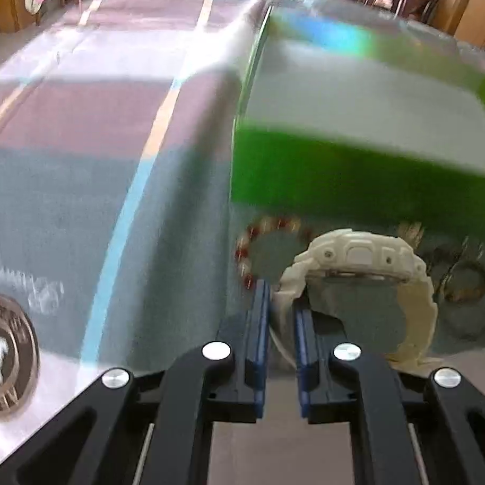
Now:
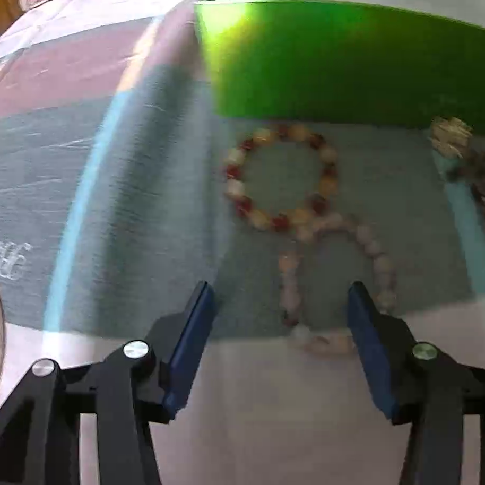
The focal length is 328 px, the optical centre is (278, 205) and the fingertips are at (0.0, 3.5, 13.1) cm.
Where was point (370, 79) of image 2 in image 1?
[355, 191]
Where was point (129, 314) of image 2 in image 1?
[159, 353]
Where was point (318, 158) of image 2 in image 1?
[307, 247]
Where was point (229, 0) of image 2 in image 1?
[259, 128]
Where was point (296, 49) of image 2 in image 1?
[301, 166]
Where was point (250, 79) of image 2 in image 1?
[261, 181]
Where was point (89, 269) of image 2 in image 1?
[129, 315]
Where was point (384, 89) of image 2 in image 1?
[365, 198]
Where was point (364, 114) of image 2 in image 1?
[345, 213]
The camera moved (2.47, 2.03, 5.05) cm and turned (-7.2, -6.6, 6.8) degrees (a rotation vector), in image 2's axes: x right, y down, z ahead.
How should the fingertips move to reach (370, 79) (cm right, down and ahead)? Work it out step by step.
In image 1: (355, 191)
Lens distortion: too large to triangulate
Depth by eye: about 14.9 cm
Right of the camera: about 4.5 cm
Down from the camera: about -6.3 cm
From the fingertips = (right, down, depth) - fingertips = (4.5, -6.3, 14.9) - (0.0, 3.5, 13.1) = (4.5, -9.8, 1.8) cm
If I closed now, would that point be between the fingertips? no
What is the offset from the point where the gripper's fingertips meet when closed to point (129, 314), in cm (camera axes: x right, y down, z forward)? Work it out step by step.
In image 1: (159, 353)
Lens distortion: significant, but it mostly cancels in the depth
With the camera's turn undone = (159, 353) rotated by (7.2, 6.6, -6.8) degrees = (219, 312)
Shift in x = 219 - 129 = 90 px
Pixels from centre = 219 - 278 = -59 px
Depth = (focal length * move right - pixels from centre * move ahead) / shift = (328 * 2.47 - (-59) * 5.05) / 90 = (810.16 - (-297.95)) / 90 = 1108.11 / 90 = 12.3 cm
Right of the camera: about -6.3 cm
Down from the camera: about 4.6 cm
From the fingertips = (right, down, depth) - fingertips = (-6.3, 4.6, 12.3) - (0.0, 3.5, 13.1) = (-6.3, 1.1, -0.8) cm
If I closed now, would that point be between the fingertips? no
